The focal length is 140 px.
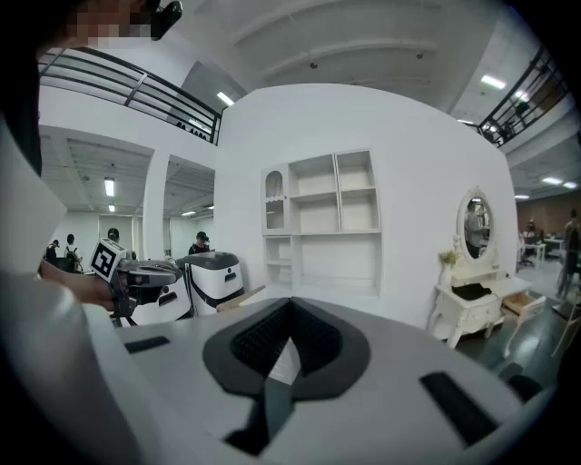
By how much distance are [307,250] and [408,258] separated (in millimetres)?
914

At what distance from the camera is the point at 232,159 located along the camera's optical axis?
5.786 ft

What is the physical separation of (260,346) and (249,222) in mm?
1627

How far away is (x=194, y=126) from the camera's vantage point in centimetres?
180.2

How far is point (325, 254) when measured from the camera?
1238mm

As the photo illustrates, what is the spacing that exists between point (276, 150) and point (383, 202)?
124.2cm

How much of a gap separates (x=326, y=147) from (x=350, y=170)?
33.6 centimetres

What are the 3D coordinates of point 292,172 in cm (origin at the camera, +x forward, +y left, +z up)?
(121.7, -2.9, 54.5)

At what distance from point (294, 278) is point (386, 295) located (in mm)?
841

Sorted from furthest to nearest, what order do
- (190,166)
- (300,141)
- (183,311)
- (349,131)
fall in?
(190,166)
(300,141)
(349,131)
(183,311)

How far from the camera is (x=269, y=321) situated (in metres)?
0.076

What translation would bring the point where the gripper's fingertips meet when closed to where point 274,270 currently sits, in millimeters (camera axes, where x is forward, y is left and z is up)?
(1252, 147, -352)

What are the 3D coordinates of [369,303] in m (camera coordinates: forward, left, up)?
(0.820, -0.568, -0.520)

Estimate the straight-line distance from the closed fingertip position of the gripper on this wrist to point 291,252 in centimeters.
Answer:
104.1

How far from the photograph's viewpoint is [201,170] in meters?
1.947

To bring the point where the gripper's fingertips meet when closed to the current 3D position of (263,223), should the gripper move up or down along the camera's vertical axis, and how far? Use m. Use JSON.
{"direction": "up", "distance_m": 0.113}

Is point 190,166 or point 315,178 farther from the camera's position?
point 190,166

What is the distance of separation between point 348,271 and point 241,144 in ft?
6.726

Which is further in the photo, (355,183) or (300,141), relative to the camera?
(300,141)

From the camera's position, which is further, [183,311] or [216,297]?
[216,297]

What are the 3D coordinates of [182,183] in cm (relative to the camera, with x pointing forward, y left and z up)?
(240.0, 228.0, 101.5)

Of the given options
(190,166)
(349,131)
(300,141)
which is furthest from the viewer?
(190,166)

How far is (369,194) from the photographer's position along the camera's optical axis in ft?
3.331

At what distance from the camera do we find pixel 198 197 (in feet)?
12.121

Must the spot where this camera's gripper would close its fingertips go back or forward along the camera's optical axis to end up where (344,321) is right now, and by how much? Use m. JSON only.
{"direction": "back", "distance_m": 0.045}

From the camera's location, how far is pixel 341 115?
111.7 cm

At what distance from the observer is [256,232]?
61.68 inches
